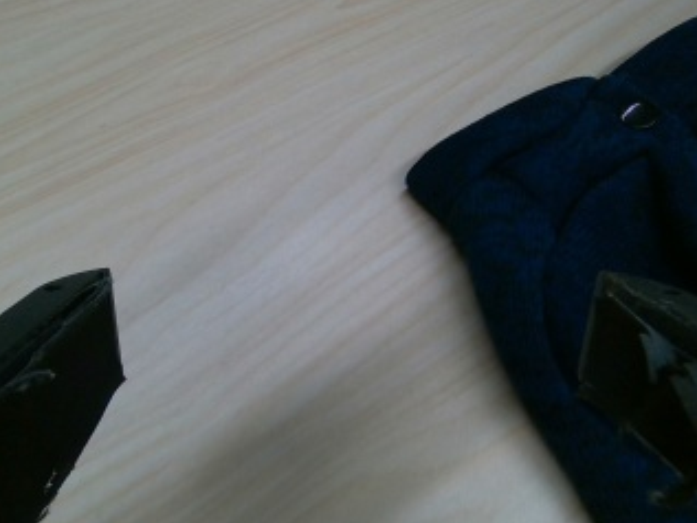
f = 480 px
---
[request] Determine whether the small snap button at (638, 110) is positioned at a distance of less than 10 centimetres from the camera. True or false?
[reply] false
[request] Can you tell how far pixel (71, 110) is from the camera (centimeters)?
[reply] 17.8 centimetres
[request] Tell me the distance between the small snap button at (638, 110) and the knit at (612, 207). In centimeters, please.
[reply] 4.7 centimetres
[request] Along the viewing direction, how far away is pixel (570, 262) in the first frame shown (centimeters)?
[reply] 14.4 centimetres
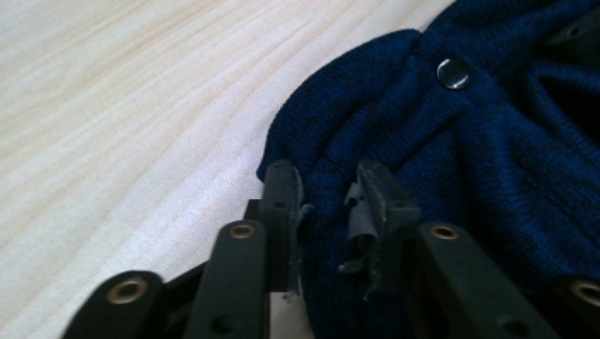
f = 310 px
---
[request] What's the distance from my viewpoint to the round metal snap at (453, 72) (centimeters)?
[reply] 9.7 centimetres
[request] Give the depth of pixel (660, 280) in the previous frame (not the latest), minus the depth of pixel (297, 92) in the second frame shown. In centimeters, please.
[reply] 5.4 centimetres
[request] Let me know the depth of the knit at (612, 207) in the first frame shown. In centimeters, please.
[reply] 15.6 centimetres
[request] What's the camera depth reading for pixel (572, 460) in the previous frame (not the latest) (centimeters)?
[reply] 14.0 centimetres
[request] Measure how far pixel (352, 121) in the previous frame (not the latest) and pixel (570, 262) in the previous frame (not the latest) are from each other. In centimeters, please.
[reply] 9.6 centimetres
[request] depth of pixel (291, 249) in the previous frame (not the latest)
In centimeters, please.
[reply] 16.5 centimetres
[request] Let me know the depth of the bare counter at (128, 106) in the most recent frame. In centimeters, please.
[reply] 13.1 centimetres
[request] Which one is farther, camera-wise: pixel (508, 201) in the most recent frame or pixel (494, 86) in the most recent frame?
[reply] pixel (494, 86) in the most recent frame
